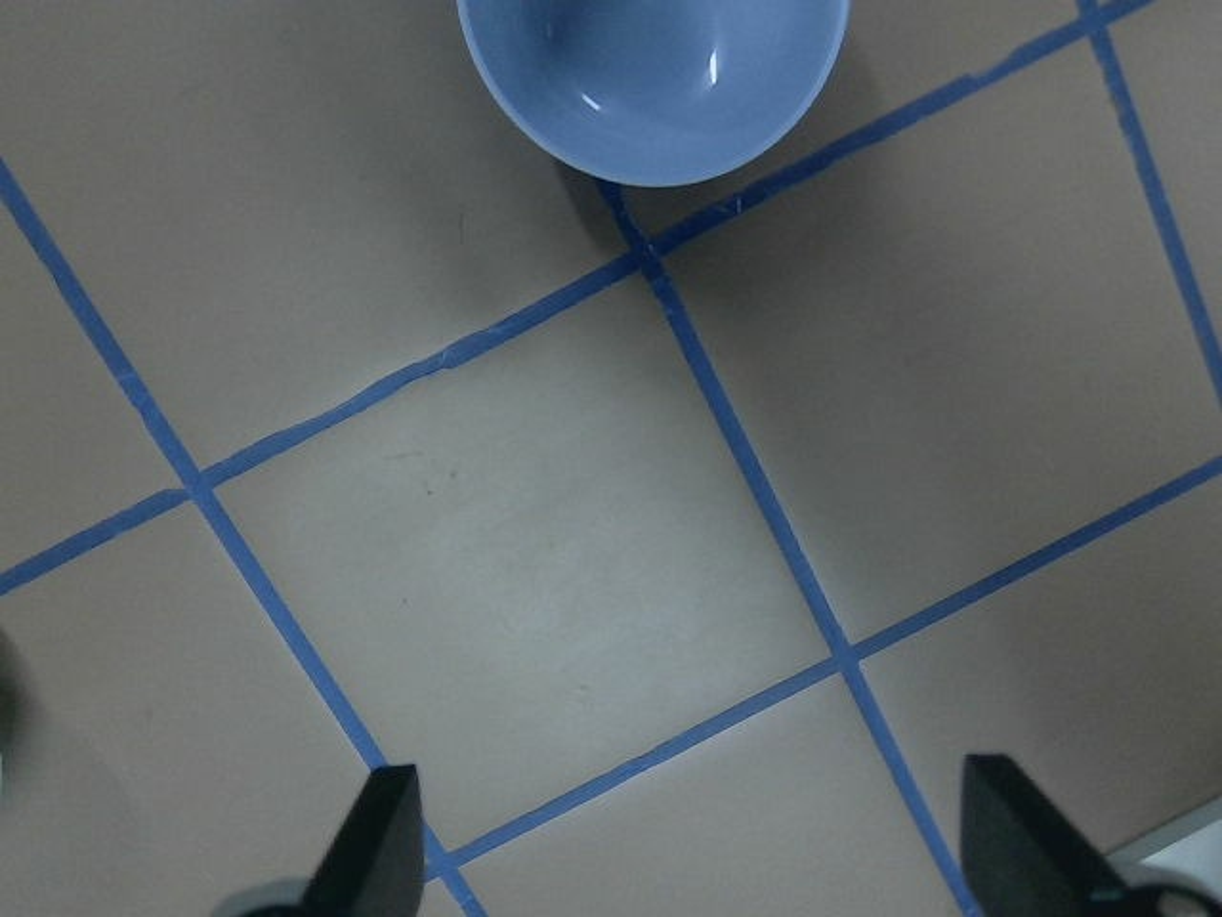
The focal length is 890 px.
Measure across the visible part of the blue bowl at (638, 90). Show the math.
Real span ≈ 12.6 cm
Opposite edges: (491, 92), (818, 92)
Apparent span = 818 − 491 = 327 px
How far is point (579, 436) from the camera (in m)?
0.43
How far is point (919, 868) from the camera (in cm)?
49.8
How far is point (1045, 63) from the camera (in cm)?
42.0
